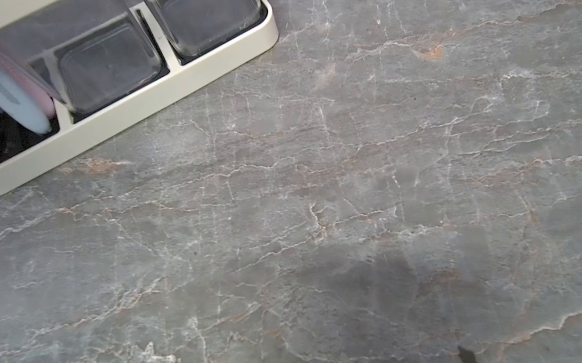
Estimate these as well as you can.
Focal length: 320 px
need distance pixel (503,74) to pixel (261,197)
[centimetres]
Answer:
The distance is about 17.8 cm.
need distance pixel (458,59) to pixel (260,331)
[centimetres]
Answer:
The distance is about 20.9 cm.
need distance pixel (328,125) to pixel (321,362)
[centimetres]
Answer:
The distance is about 13.4 cm.
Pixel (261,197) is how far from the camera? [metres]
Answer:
Approximately 0.198 m.
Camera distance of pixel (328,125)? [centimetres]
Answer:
Its depth is about 21.2 cm.
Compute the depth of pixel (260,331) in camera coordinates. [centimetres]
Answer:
16.5 cm, roughly.
